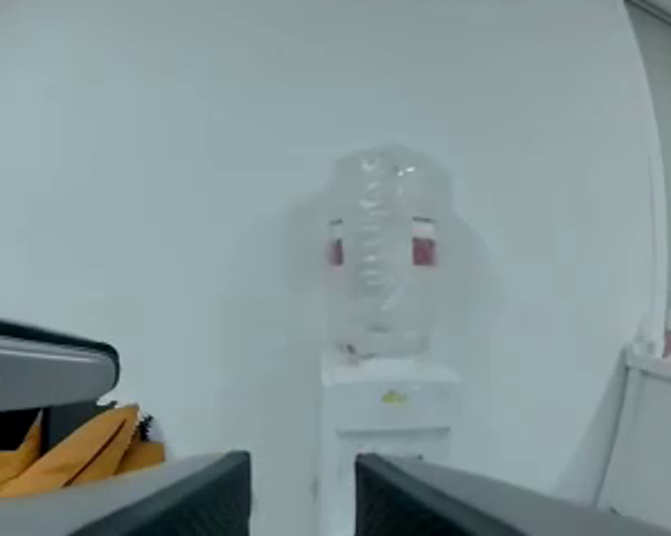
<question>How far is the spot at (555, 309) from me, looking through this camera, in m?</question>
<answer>about 1.001 m</answer>
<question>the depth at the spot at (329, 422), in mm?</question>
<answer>about 648 mm</answer>
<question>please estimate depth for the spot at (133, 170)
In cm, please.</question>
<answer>about 84.6 cm</answer>
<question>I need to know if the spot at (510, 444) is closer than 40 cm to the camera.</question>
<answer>no</answer>
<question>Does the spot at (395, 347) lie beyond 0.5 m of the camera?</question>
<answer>yes</answer>
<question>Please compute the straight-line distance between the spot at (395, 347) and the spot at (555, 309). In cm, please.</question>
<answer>about 63.6 cm</answer>
